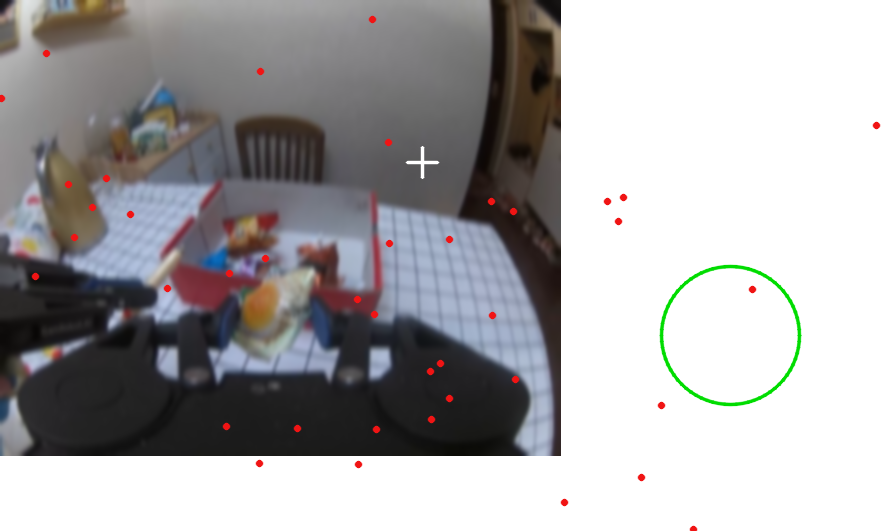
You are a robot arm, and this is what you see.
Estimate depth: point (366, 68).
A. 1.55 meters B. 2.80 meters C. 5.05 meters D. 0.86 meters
D
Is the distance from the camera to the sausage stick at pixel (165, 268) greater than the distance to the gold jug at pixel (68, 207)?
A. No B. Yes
A
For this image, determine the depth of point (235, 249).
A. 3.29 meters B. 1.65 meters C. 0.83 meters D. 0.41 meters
D
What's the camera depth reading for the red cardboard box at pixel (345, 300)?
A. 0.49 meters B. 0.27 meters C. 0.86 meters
B
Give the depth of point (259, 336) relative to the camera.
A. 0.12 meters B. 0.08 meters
A
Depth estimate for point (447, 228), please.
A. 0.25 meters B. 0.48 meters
B
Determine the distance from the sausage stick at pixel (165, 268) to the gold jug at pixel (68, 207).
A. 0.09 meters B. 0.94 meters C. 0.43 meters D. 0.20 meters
C
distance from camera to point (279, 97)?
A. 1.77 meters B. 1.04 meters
B
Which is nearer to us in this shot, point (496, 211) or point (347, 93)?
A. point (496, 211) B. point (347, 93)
B
